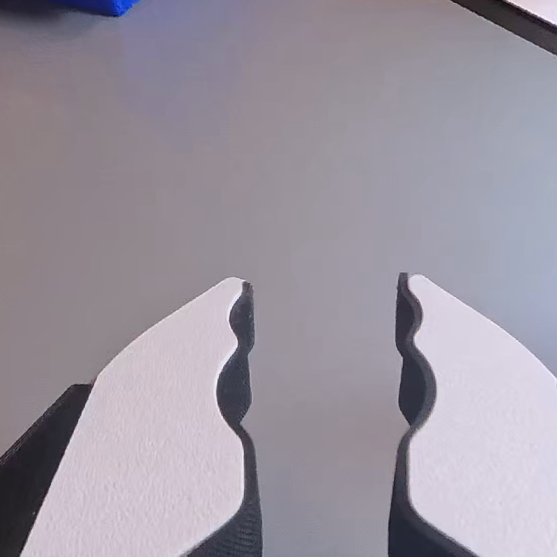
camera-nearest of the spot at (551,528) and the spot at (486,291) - the spot at (551,528)
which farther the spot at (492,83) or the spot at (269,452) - the spot at (492,83)
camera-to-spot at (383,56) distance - 13.6 inches
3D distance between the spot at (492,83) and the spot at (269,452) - 9.9 inches
